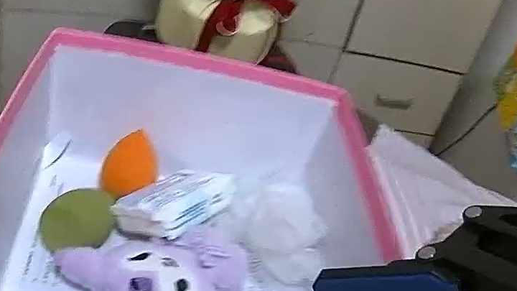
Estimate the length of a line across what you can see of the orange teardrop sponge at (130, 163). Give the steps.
Real size ~ 4.1 cm
Opposite edges: (100, 179), (154, 151)
Size in pixels = sqrt((154 - 100)**2 + (179 - 151)**2) = 61 px
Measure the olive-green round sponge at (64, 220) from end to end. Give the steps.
Real size ~ 4.6 cm
Opposite edges: (38, 224), (112, 214)
Size in pixels = sqrt((112 - 38)**2 + (224 - 214)**2) = 75 px
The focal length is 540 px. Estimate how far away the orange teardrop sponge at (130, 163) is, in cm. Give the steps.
Distance = focal length * real size / size in pixels = 540 * 4.1 / 61 = 36.3 cm
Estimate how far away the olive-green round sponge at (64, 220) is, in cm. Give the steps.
Distance = focal length * real size / size in pixels = 540 * 4.6 / 75 = 33.1 cm
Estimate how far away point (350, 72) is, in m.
1.117
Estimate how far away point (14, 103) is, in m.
0.263
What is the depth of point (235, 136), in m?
0.378
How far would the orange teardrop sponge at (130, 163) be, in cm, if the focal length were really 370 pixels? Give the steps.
Distance = focal length * real size / size in pixels = 370 * 4.1 / 61 = 24.9 cm
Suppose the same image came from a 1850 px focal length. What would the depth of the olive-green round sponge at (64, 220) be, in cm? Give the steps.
Distance = focal length * real size / size in pixels = 1850 * 4.6 / 75 = 113.5 cm
